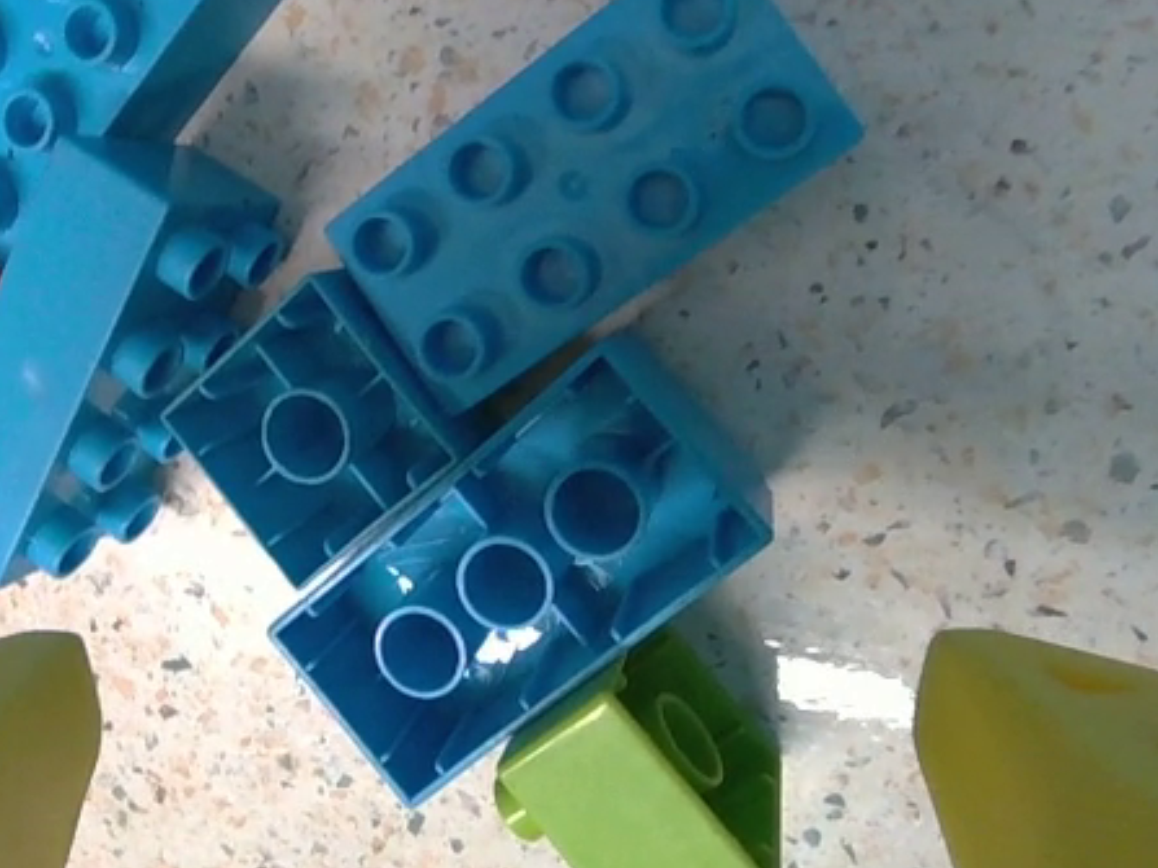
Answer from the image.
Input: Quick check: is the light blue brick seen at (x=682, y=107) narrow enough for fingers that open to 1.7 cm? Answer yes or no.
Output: No
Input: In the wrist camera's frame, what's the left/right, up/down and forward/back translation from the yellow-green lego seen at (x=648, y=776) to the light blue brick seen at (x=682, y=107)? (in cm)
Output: Right by 0.4 cm, up by 8.0 cm, forward by 0.2 cm
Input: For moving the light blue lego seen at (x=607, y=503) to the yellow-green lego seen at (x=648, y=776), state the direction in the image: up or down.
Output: Down
